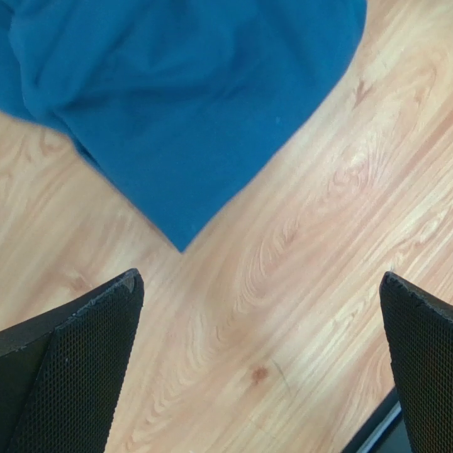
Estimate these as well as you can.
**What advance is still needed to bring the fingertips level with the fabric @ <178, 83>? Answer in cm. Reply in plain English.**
Measured along the approach axis, the fingertips are short of the fabric @ <178, 83> by 21.6 centimetres.

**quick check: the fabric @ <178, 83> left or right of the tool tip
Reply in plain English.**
For alignment with the fabric @ <178, 83>, the direction of travel is left.

